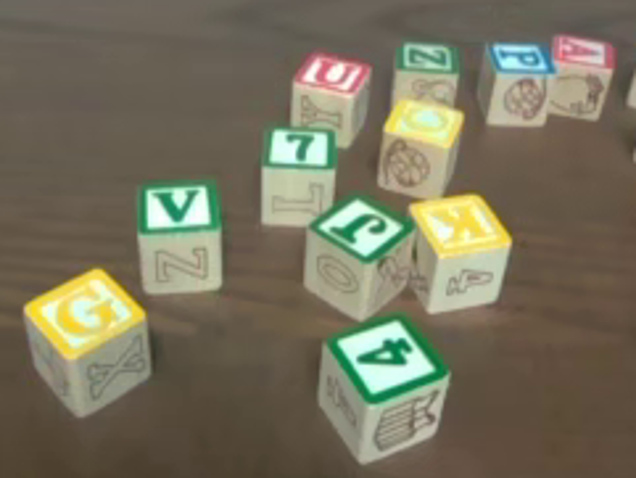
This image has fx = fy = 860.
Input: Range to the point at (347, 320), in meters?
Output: It's roughly 0.32 m from the lens.
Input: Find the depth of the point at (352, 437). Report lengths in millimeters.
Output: Somewhere near 276 mm.
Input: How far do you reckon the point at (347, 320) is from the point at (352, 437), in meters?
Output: About 0.06 m, straight-line.
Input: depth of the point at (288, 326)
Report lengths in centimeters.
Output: Roughly 32 cm from the viewpoint.
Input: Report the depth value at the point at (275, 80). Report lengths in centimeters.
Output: That's 45 cm.
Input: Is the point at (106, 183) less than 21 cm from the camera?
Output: No
